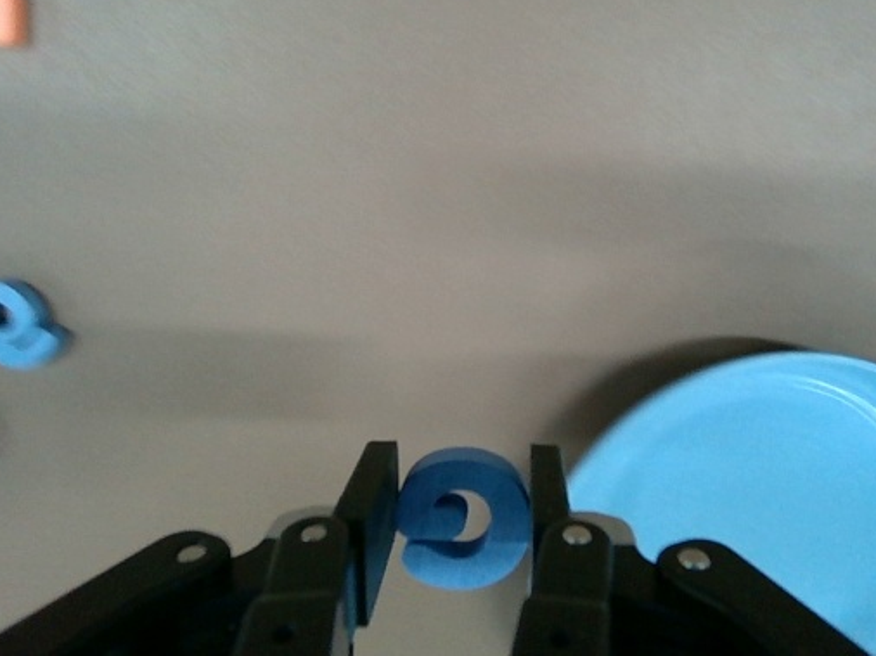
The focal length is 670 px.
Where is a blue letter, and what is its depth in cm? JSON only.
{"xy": [461, 520], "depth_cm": 15.1}
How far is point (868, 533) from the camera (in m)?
0.30
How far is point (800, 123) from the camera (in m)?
0.26
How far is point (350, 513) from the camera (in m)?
0.13
